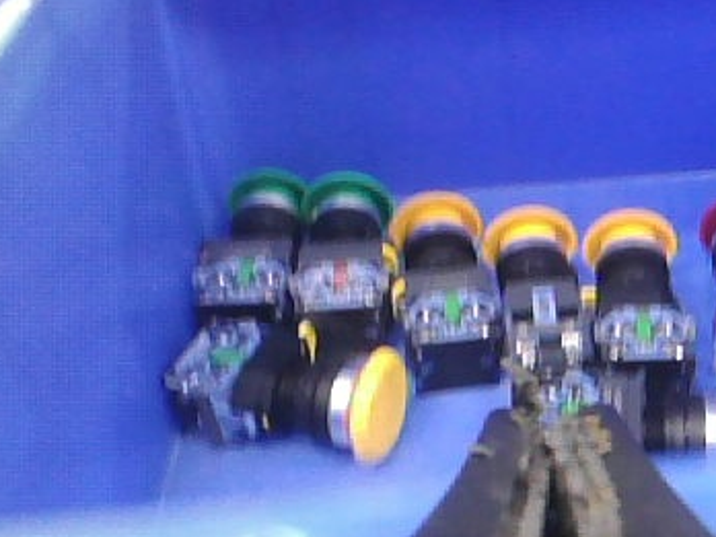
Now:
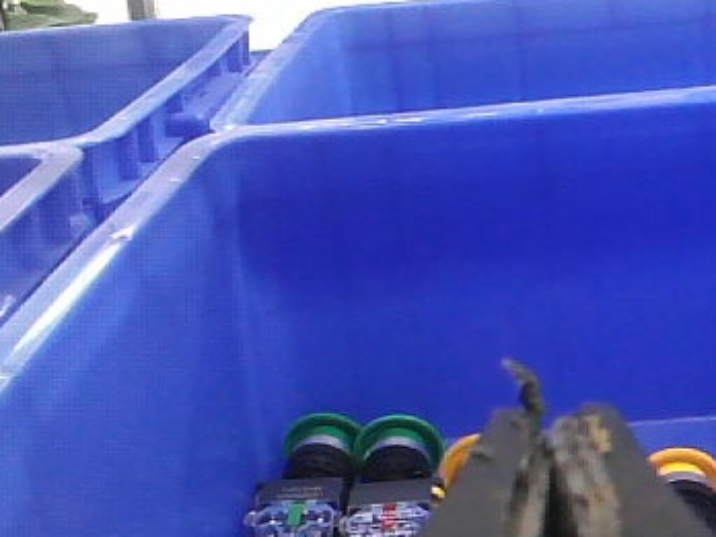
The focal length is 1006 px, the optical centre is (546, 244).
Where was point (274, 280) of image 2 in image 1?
[207, 30]
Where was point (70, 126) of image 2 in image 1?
out of view
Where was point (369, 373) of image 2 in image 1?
[314, 130]
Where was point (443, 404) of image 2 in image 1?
[392, 163]
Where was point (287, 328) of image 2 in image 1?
[224, 81]
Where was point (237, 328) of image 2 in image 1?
[170, 81]
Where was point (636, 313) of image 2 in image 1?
[593, 73]
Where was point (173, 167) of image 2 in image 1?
out of view
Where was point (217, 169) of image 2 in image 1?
out of view
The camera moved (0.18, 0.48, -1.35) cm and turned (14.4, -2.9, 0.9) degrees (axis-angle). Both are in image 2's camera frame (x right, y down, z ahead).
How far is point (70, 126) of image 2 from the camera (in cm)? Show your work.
Match in image 1: out of view, so can't triangulate
Estimated depth ≈ 72.4 cm
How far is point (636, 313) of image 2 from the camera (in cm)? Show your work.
Match in image 1: (593, 73)
Lens distortion: small
Corrected for the turn = (593, 73) rotated by (-14.4, 2.9, -0.9) degrees = (643, 326)
Parallax in y = 326 - 313 = 13 px
Pixels from centre = 326 - 244 = 82 px
Depth = (focal length · move down - pixels from centre · move ahead) / parallax = (1006 · 0.48 - 82 · (-1.35)) / 13 = (482.88 - (-110.7)) / 13 = 593.58 / 13 = 45.7 cm
